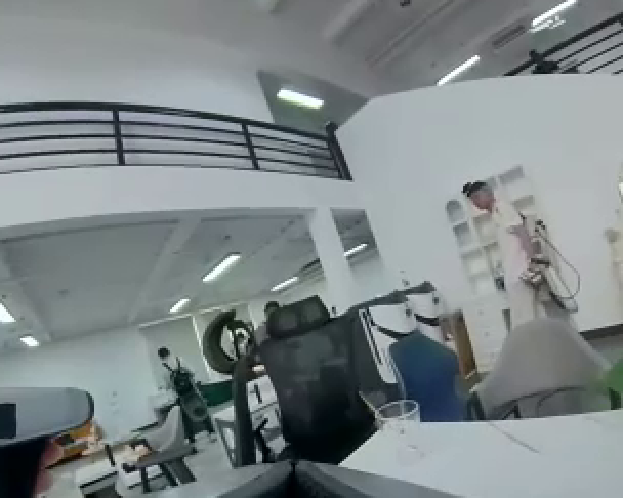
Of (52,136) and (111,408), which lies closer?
(52,136)

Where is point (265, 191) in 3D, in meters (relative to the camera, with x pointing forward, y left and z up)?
(3.239, 0.471, 0.601)

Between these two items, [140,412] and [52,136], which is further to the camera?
[140,412]

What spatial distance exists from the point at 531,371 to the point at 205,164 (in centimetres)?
320.5

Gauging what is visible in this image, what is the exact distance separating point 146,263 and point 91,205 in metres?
1.839

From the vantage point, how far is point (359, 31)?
17.755 ft

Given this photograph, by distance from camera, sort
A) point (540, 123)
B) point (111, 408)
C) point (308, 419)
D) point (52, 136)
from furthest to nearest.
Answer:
point (111, 408) → point (540, 123) → point (52, 136) → point (308, 419)

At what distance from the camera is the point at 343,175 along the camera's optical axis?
14.441 ft

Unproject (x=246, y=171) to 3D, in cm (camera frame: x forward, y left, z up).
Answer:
(316.6, 64.8, 80.4)

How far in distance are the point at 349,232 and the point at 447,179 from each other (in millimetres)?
2471

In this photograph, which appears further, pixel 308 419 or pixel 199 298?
pixel 199 298

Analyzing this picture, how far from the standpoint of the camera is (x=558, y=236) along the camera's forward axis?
252.8cm

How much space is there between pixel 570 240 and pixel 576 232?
0.310 ft

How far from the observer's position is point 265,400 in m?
2.441

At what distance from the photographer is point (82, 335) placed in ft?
17.445

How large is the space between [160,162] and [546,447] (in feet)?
10.782

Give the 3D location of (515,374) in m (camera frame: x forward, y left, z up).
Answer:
(0.966, -0.762, -0.428)

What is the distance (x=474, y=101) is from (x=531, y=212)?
1.319 metres

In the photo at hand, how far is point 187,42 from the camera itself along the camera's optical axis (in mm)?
3656

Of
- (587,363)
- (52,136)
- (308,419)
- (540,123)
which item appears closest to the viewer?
(587,363)

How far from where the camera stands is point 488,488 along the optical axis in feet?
1.005

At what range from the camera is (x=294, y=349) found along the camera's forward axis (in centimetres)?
150.1

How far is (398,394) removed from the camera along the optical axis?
2.503 meters
